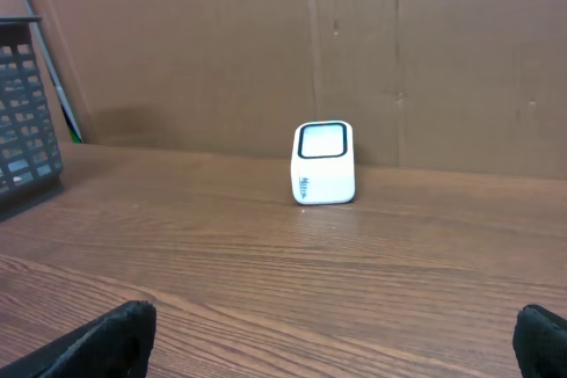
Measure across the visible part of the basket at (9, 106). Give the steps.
True size: about 27.2 cm
Edges: (15, 16), (15, 201)
Size in the image = 201 - 16 = 185 px
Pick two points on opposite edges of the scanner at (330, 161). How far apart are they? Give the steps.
True size: about 9.0 cm
Edges: (290, 165), (354, 160)
Size in the image = sqrt((354 - 290)^2 + (165 - 160)^2) = 64 px
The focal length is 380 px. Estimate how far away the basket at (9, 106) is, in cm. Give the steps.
Distance = focal length * true size / size in the image = 380 * 27.2 / 185 = 55.9 cm
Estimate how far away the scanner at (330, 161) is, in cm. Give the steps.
Distance = focal length * true size / size in the image = 380 * 9.0 / 64 = 53.4 cm
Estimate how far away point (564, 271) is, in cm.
37.6
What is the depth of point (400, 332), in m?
0.324
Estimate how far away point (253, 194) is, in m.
0.593
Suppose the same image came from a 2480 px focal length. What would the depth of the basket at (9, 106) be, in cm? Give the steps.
Distance = focal length * true size / size in the image = 2480 * 27.2 / 185 = 364.6 cm
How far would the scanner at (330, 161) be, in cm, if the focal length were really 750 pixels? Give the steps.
Distance = focal length * true size / size in the image = 750 * 9.0 / 64 = 105.5 cm
